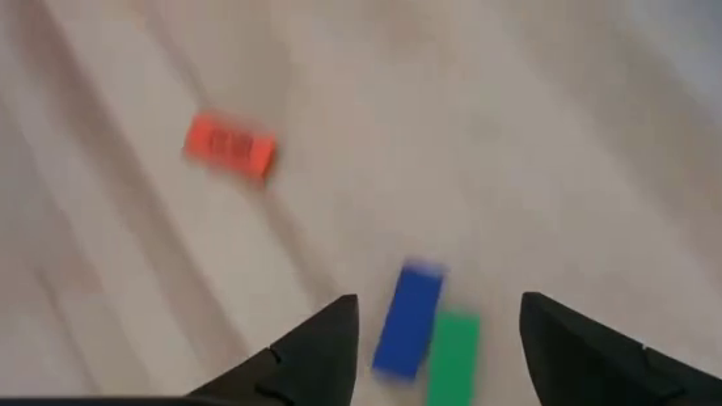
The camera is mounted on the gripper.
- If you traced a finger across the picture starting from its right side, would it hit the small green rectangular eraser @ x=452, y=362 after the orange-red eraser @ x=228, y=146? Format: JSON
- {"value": "no"}
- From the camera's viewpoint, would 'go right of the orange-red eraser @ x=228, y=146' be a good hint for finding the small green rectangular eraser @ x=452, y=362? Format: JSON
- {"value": "yes"}
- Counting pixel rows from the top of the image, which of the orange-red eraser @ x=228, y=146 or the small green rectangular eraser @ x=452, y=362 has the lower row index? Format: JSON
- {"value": "the orange-red eraser"}
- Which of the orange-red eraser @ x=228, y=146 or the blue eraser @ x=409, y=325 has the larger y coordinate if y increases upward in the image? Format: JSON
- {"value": "the orange-red eraser"}
